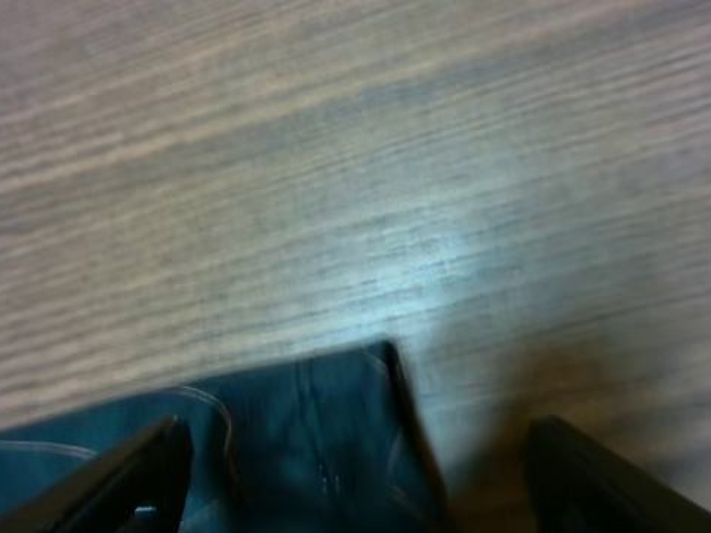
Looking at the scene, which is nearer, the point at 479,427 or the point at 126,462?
the point at 126,462

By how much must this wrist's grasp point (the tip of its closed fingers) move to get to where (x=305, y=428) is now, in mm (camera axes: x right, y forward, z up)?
(-11, 14, -2)

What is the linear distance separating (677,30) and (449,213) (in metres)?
0.065

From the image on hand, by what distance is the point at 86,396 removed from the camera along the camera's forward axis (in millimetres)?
123

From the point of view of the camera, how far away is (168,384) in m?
0.119

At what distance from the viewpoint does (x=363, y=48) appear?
0.405ft

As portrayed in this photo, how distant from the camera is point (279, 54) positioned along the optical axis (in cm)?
12.9

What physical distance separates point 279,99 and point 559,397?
98 millimetres

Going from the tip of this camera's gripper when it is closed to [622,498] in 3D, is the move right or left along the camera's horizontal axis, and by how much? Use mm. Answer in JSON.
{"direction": "right", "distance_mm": 35}

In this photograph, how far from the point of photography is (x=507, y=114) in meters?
0.112

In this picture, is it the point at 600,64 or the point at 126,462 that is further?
the point at 600,64

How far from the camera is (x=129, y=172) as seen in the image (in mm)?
133

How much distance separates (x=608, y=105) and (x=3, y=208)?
0.543ft

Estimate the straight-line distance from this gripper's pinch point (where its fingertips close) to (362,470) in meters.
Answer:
0.014

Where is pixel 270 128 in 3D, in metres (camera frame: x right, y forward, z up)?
(-0.022, 0.125, 0.036)

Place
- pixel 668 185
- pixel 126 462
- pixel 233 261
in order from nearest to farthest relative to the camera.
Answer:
1. pixel 126 462
2. pixel 668 185
3. pixel 233 261

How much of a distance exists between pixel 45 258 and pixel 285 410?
0.272 feet

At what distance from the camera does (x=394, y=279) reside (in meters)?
0.111

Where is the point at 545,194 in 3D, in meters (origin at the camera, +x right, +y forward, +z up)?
(0.042, 0.106, 0.016)

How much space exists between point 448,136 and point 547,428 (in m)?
0.067

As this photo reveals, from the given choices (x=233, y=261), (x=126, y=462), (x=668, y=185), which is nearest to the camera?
(x=126, y=462)

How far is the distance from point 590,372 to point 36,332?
0.139 meters

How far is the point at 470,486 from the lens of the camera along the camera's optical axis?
0.099 meters

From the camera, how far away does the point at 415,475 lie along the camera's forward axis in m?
0.102

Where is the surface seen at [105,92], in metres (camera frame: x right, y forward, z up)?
(-0.073, 0.140, 0.051)

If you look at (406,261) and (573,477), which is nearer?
(573,477)

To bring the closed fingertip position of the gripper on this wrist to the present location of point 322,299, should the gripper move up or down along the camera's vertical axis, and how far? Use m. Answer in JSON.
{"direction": "up", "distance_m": 0.027}
